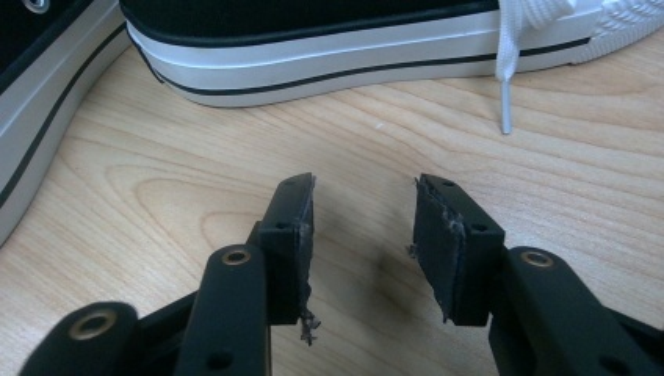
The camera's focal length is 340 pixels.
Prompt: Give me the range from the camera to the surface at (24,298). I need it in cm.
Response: 10.7 cm

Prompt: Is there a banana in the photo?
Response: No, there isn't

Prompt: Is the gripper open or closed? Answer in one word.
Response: Open

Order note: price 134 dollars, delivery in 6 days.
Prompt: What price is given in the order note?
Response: 134 dollars

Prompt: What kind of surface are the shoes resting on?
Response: A light wood-grain surface

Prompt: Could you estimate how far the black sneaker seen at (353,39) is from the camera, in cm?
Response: 11.4 cm

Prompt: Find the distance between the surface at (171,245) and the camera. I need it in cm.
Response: 11.2 cm

